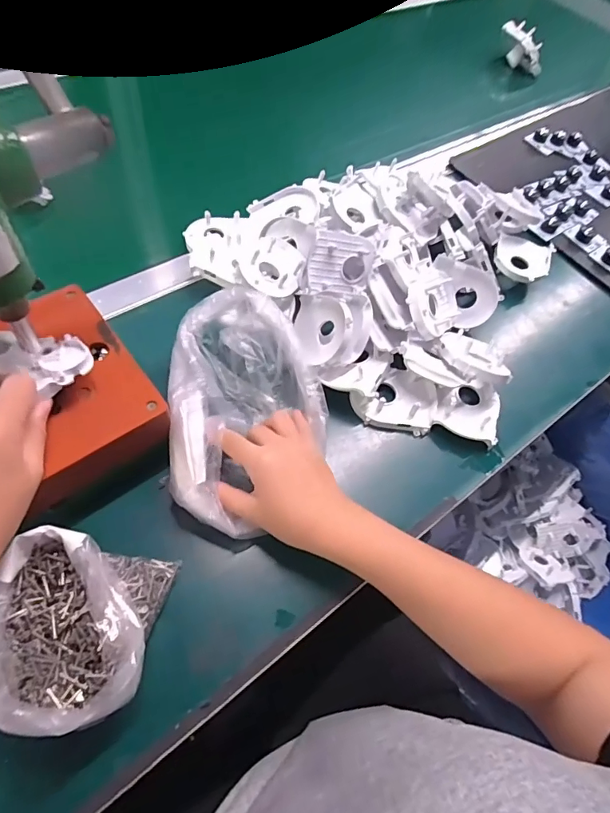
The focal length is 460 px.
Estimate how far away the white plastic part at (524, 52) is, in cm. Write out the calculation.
Edge pixels: (524, 20), (532, 76)
Real size ≈ 10.2 cm
Size in pixels = √((532 - 524)² + (76 - 20)²) = 57 px
Depth = focal length · real size / size in pixels = 460 · 10.2 / 57 = 82.3 cm
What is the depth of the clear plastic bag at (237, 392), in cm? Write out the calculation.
Edge pixels: (244, 287), (244, 540)
Real size ≈ 21.9 cm
Size in pixels = 540 - 287 = 253 px
Depth = focal length · real size / size in pixels = 460 · 21.9 / 253 = 39.8 cm
